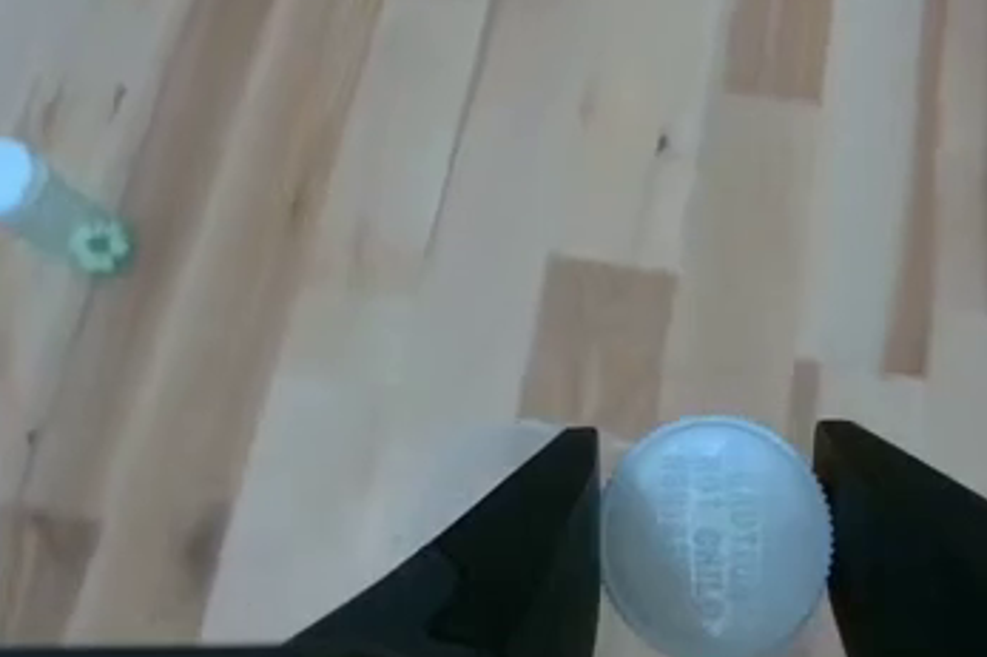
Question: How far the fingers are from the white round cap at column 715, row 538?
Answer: ~0.5 in

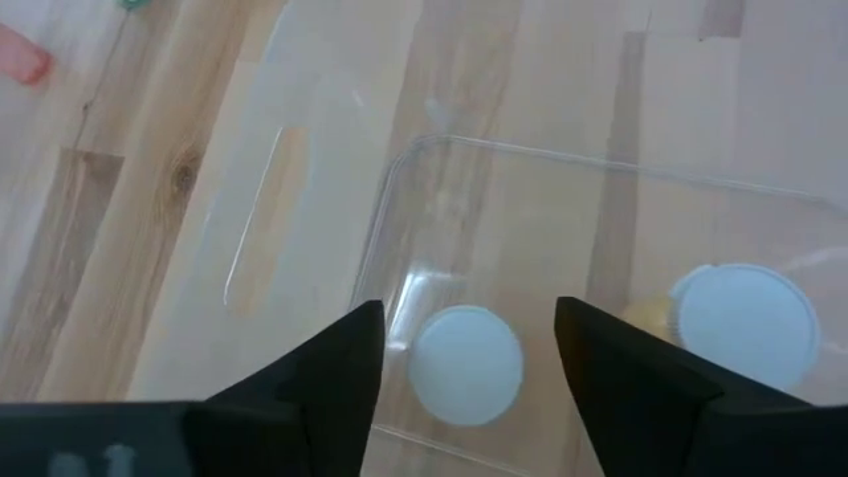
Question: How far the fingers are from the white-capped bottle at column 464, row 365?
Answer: ~0.6 in

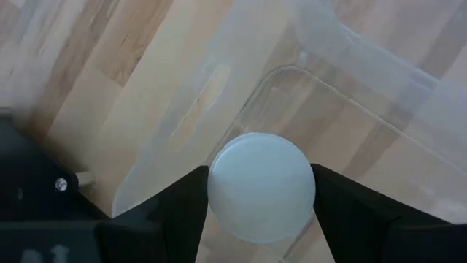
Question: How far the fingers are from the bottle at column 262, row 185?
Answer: ~0.6 in

